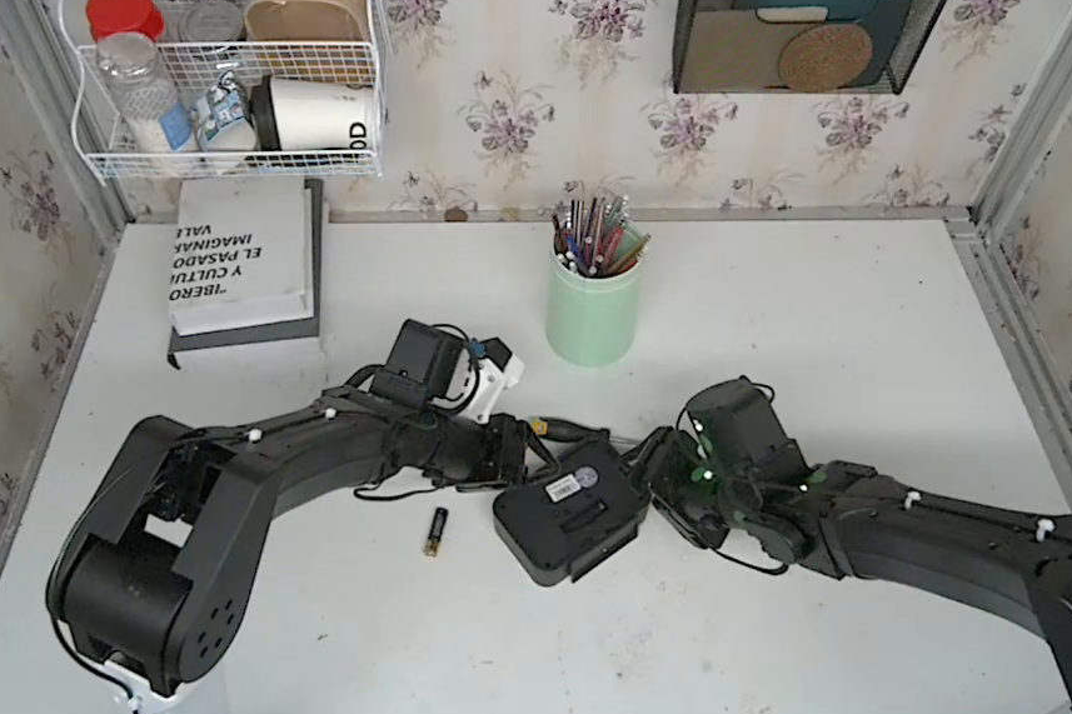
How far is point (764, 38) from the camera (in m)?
0.97
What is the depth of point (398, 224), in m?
1.25
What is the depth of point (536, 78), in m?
1.13
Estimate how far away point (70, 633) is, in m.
0.52
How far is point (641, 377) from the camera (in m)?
1.09
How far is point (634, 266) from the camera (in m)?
0.97
